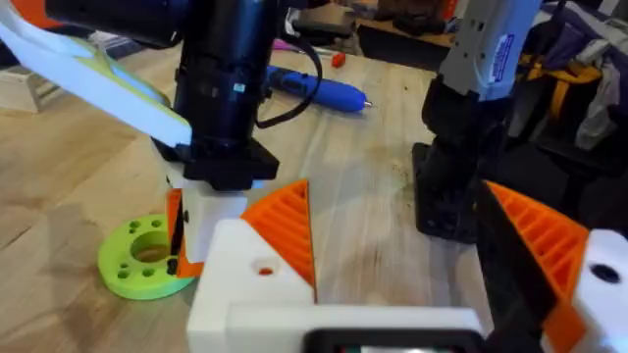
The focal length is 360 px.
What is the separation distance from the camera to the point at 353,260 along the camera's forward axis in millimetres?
371

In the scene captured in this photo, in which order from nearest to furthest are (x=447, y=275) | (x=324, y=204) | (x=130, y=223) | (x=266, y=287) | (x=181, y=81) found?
(x=266, y=287) → (x=181, y=81) → (x=130, y=223) → (x=447, y=275) → (x=324, y=204)

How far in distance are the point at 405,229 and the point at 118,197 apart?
32.6cm

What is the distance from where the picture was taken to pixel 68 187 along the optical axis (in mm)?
394

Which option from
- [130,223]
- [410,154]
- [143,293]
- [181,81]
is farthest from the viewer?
[410,154]

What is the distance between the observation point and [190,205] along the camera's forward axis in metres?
0.241

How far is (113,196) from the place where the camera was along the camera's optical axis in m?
0.393

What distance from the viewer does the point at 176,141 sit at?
218 millimetres

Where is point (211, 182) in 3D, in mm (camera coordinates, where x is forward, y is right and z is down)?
(229, -64, 2)

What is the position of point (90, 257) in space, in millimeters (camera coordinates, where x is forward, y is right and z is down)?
(328, -202, 71)

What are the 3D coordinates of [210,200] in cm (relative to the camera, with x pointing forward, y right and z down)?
(23.4, -6.6, 1.3)

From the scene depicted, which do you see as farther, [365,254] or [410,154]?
[410,154]

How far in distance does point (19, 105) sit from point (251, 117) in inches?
17.69

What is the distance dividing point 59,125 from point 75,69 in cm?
38.1

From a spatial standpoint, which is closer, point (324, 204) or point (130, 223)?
point (130, 223)

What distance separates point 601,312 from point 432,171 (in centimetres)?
33.9

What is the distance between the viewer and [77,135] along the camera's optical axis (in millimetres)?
472

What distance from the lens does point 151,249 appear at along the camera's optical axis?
34.0cm

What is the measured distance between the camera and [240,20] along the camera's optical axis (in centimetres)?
20.7

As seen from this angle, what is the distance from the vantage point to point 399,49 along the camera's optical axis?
161.6 centimetres

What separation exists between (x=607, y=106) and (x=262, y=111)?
1.329 m

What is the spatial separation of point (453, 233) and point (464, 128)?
4.73 inches

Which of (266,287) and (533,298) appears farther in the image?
(533,298)
